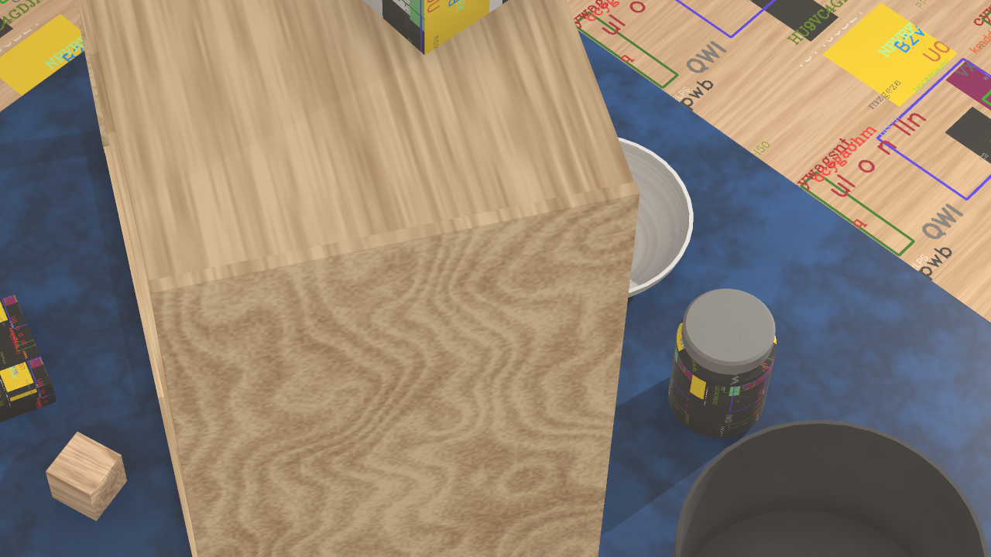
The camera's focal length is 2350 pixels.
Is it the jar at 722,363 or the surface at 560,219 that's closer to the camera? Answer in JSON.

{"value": "surface at 560,219"}

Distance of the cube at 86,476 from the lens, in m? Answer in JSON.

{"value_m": 1.60}

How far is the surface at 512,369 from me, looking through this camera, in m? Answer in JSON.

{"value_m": 1.25}

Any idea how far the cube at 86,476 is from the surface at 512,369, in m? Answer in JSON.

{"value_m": 0.47}

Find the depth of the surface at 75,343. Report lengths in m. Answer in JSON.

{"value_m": 1.71}

